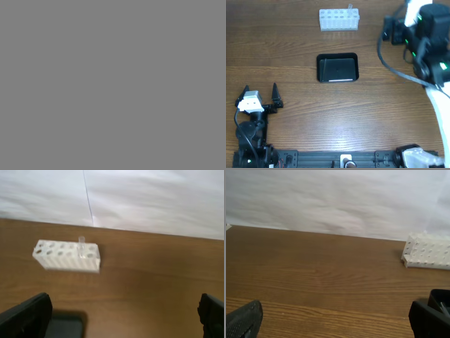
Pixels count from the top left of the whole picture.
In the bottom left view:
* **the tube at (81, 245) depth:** 45.1 cm.
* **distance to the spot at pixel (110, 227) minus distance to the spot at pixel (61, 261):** 12.3 cm.
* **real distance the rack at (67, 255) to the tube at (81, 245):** 5.0 cm.
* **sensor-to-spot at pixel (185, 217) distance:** 49.1 cm.
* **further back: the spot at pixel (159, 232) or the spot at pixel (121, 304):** The spot at pixel (159, 232).
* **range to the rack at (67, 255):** 44.6 cm.
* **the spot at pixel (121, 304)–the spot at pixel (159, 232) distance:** 30.8 cm.
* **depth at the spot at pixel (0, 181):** 49.1 cm.
